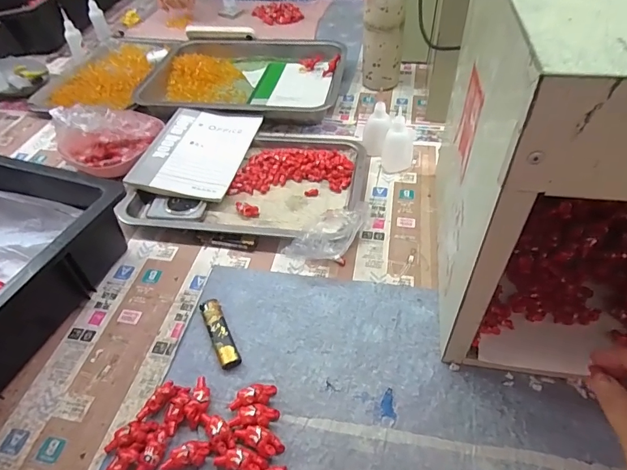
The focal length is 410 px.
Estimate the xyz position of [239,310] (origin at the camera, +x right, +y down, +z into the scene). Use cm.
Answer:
(-7.9, 8.1, 44.1)

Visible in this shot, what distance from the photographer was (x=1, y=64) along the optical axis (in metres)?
0.796

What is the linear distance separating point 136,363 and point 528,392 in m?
0.370

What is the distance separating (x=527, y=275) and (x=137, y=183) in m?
0.492

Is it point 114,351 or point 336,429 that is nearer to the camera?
point 336,429

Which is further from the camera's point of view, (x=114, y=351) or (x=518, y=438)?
(x=114, y=351)

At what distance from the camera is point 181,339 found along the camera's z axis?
16.73 inches

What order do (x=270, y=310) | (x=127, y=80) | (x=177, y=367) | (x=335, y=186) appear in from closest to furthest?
(x=177, y=367) → (x=270, y=310) → (x=335, y=186) → (x=127, y=80)

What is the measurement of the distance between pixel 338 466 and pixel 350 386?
0.068 m

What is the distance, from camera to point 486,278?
0.995ft

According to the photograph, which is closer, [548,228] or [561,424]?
[561,424]

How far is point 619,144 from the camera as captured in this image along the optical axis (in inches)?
8.45

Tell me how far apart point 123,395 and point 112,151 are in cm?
37.3

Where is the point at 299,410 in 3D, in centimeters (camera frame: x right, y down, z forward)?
(-1.3, 15.7, 37.0)

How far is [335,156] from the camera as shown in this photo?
60.0cm

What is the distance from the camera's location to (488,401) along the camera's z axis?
1.200 ft

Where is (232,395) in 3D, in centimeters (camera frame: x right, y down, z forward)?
(-7.5, 14.9, 38.2)

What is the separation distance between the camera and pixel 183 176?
56.8cm

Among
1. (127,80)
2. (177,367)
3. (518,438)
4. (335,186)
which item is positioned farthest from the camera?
(127,80)

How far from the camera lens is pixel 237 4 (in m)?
1.001

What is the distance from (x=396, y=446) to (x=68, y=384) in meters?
0.312

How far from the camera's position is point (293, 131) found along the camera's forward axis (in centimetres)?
68.0

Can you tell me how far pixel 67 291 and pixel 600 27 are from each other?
19.32 inches
